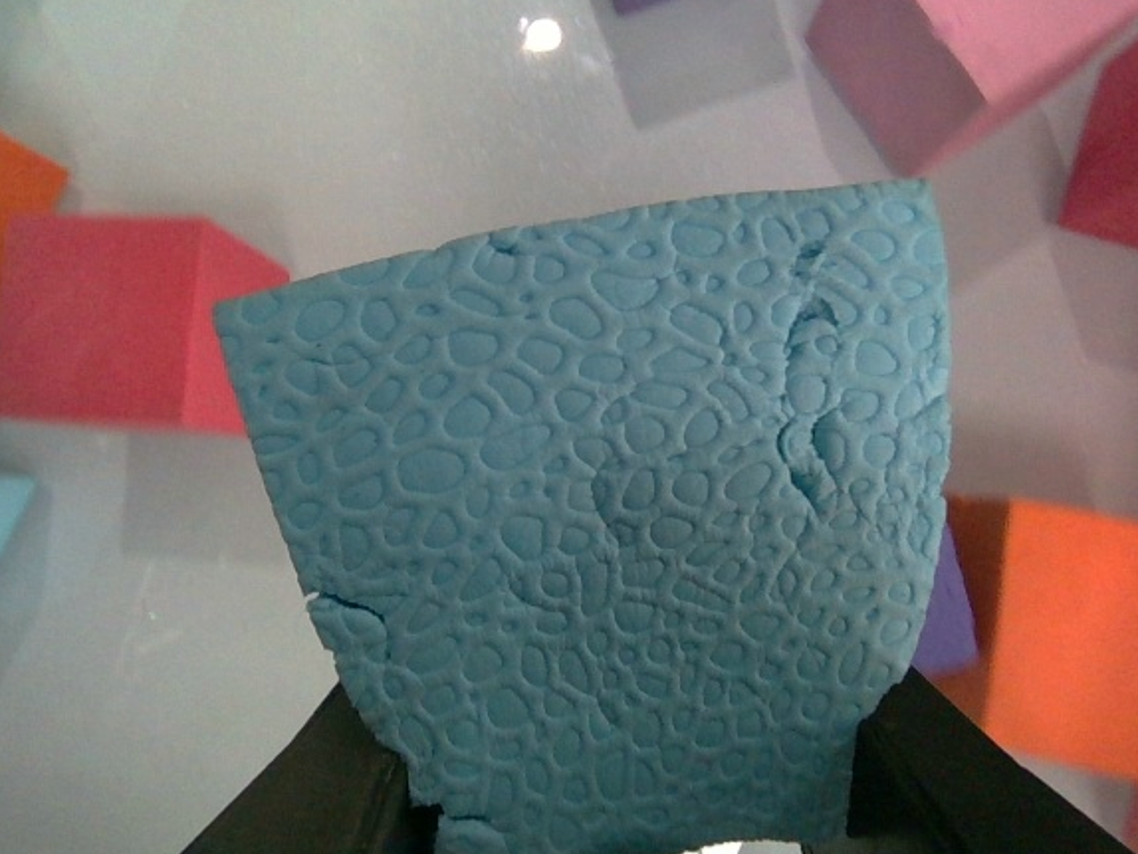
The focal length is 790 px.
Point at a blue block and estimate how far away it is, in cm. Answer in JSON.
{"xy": [605, 470], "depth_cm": 6.6}
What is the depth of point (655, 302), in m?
0.07
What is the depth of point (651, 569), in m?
0.07
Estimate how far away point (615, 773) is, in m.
0.07
